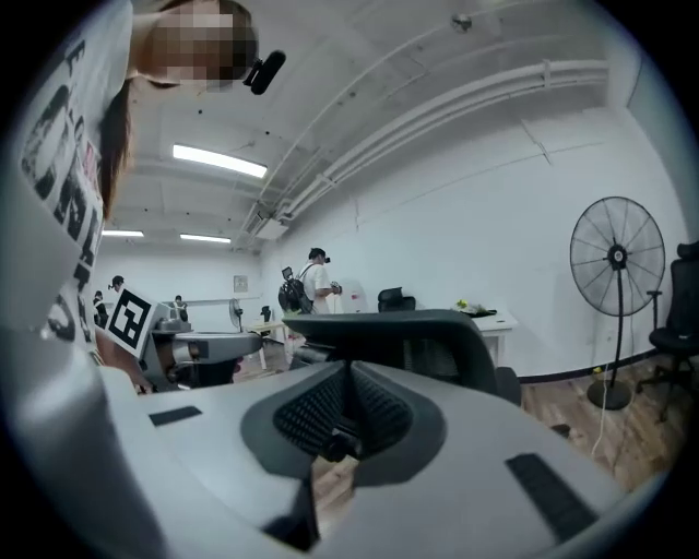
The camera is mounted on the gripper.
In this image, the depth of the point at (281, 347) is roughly 3.48 metres.
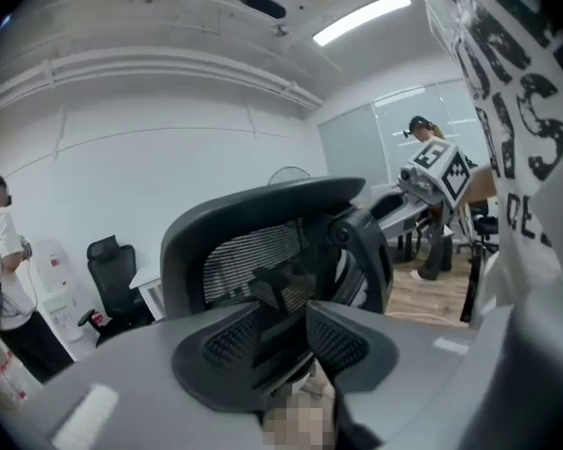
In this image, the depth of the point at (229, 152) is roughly 1.80 metres.
